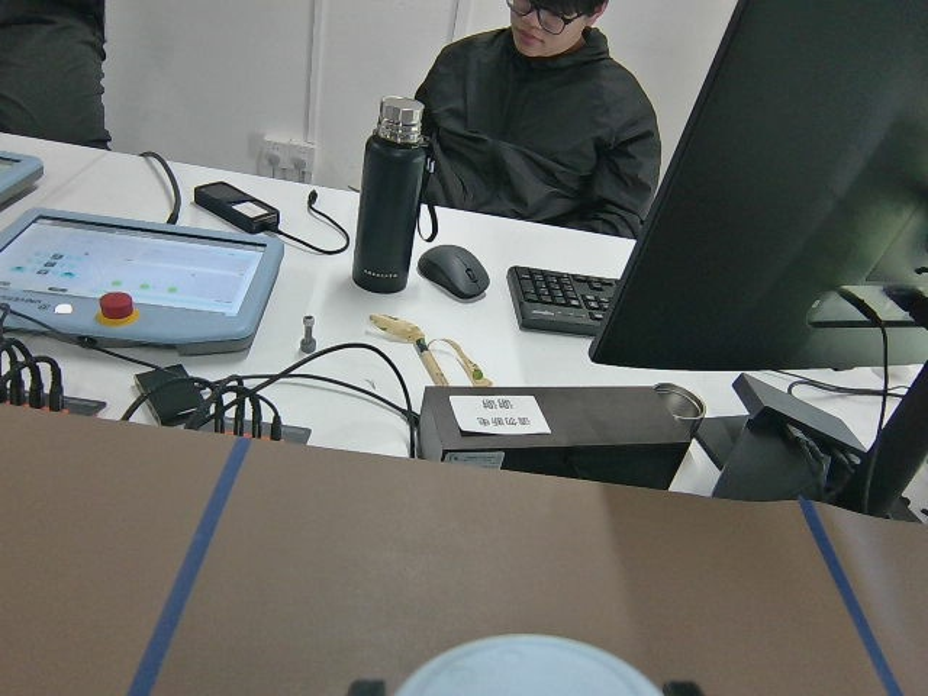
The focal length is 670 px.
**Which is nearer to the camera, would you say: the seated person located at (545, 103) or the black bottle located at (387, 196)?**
the black bottle

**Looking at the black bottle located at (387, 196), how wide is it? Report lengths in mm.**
66 millimetres

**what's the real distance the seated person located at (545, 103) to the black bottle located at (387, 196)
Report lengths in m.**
0.697 metres

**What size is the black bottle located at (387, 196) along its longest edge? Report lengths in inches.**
9.0 inches

